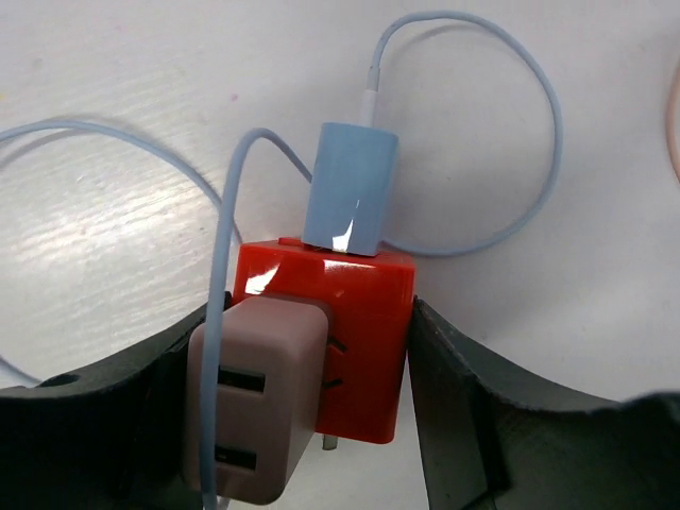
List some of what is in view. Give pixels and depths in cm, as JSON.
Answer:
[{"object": "red socket block", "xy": [361, 320], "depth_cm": 12.6}, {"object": "light blue plug", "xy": [351, 203], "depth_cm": 13.8}, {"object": "taupe adapter", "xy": [251, 408], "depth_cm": 9.5}]

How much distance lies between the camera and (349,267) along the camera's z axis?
126mm

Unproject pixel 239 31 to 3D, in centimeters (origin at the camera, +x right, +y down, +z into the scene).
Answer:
(-4.2, -9.7, 17.6)

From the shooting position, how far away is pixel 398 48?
0.185m

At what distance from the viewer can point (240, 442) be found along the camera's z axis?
0.095 m

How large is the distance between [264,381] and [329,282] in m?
0.040

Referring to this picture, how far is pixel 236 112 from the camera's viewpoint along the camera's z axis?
0.591 ft

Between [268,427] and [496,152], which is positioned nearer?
[268,427]

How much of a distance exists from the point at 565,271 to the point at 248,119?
170 mm

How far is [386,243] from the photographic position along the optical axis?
0.195 metres

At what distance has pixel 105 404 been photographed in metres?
0.066

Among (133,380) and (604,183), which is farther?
(604,183)

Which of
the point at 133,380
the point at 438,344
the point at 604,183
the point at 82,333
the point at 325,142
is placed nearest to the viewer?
the point at 133,380

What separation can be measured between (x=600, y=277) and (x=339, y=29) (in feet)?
0.577

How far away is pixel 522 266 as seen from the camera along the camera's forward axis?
204mm

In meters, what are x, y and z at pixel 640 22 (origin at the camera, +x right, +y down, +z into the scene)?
(0.144, -0.112, 0.197)

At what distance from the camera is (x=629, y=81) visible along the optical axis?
200 mm

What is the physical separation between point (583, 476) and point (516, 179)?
0.569 ft
